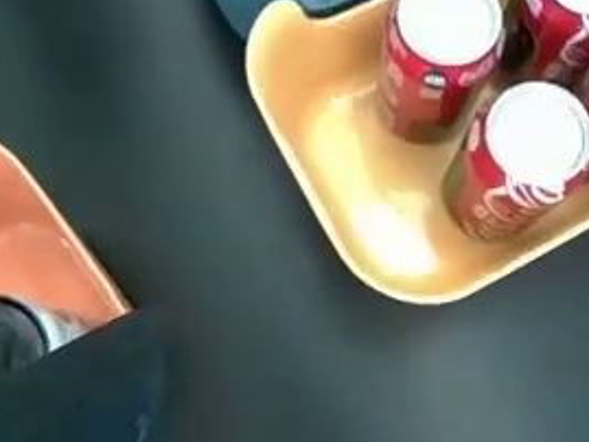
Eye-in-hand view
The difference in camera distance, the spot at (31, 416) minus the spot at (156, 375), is -2.9 cm.
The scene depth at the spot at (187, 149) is 48.8 cm.
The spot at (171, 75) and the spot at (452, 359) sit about 27.2 cm from each other.
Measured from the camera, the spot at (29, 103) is 50.2 cm away.
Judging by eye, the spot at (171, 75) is 50.1 cm from the camera.
